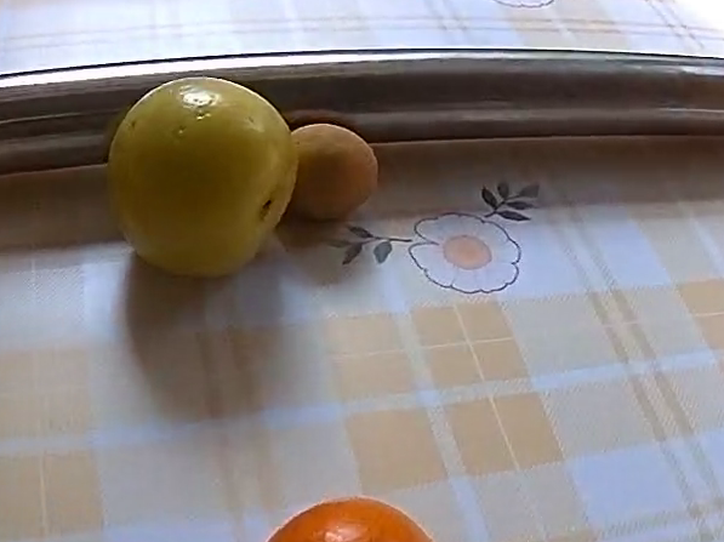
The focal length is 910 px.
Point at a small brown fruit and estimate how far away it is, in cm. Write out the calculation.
Pixel: (332, 171)
Edge pixels: (331, 222), (336, 125)
Size in the image = sqrt((336 - 331)^2 + (222 - 125)^2) = 97 px
True size ≈ 2.6 cm
Distance from the camera = focal length * true size / size in the image = 910 * 2.6 / 97 = 24.4 cm
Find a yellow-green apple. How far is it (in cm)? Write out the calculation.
Pixel: (203, 192)
Edge pixels: (166, 272), (230, 81)
Size in the image = sqrt((230 - 166)^2 + (272 - 81)^2) = 201 px
True size ≈ 4.8 cm
Distance from the camera = focal length * true size / size in the image = 910 * 4.8 / 201 = 21.7 cm
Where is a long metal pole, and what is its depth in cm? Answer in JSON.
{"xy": [500, 89], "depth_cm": 26.1}
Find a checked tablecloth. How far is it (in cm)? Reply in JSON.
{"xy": [682, 361], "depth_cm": 23.4}
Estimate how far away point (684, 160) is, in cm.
28.9
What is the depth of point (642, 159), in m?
0.29
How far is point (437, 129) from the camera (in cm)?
26.0
